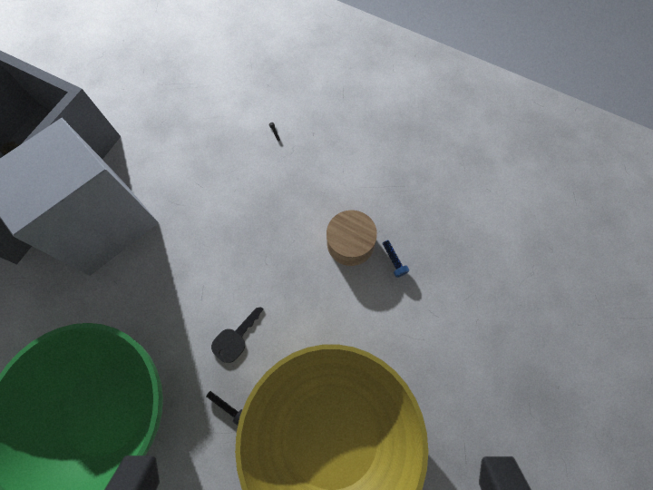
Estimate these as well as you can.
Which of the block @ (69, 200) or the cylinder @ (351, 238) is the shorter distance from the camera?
block
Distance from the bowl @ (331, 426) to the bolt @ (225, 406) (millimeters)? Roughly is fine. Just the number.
71
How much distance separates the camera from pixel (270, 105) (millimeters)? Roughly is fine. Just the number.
371
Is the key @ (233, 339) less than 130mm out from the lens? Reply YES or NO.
NO
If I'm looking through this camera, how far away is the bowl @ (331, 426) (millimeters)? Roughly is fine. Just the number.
276
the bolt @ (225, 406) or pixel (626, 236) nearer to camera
bolt @ (225, 406)
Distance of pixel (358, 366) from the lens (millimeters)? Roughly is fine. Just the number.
272
